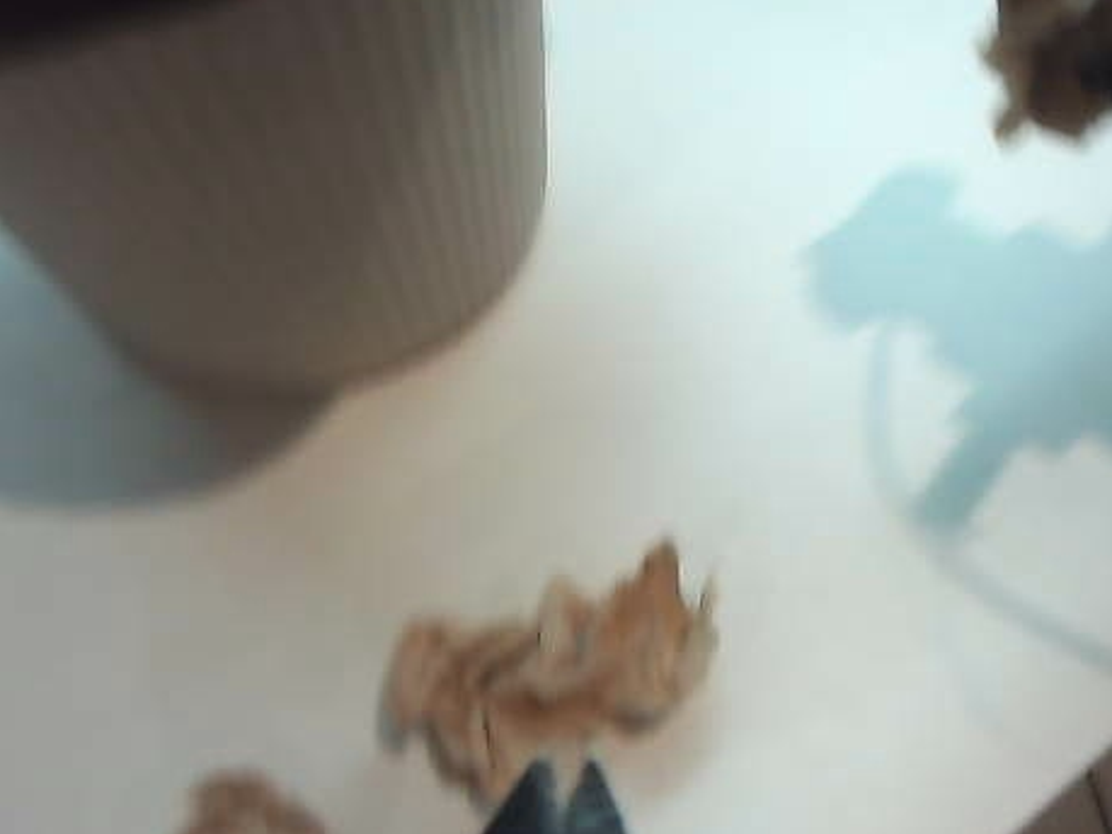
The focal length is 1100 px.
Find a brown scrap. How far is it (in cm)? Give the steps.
Position in the image: (505, 694)
Edges: (397, 728), (714, 629)
Size in pixels = √((714 − 397)² + (728 − 629)²) = 332 px
True size ≈ 10.7 cm
Depth = focal length × true size / size in pixels = 1100 × 10.7 / 332 = 35.5 cm
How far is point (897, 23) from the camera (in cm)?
50.2
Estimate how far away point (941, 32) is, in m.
0.499
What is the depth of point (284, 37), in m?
0.248
